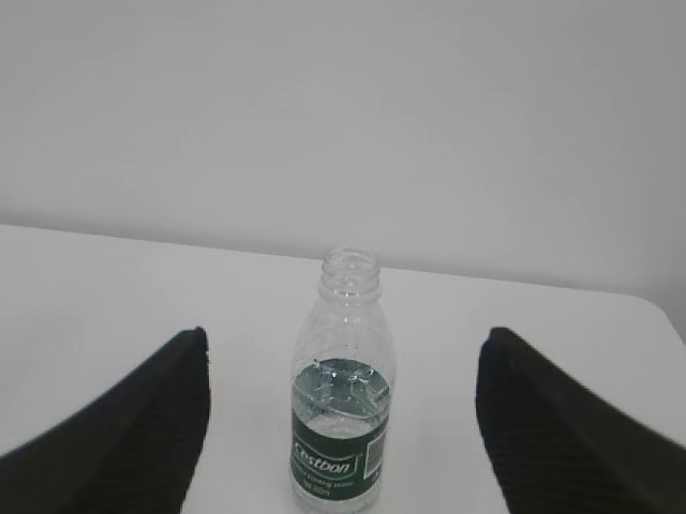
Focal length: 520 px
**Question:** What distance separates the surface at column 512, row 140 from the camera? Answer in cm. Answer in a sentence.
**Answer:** The camera's distance to the surface at column 512, row 140 comes out to 52.0 cm.

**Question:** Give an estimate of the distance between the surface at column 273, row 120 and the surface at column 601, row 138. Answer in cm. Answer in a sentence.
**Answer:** Going straight from the surface at column 273, row 120 to the surface at column 601, row 138 covers 32.2 cm.

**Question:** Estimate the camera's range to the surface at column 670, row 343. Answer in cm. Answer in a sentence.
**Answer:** The depth at the surface at column 670, row 343 is 49.5 cm.

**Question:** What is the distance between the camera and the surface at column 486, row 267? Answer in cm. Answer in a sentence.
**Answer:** The depth of the surface at column 486, row 267 is 60.0 cm.

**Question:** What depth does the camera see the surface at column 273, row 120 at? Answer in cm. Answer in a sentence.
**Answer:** The camera sees the surface at column 273, row 120 at a depth of 54.2 cm.

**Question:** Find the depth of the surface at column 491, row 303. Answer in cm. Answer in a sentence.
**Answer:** The depth of the surface at column 491, row 303 is 53.9 cm.

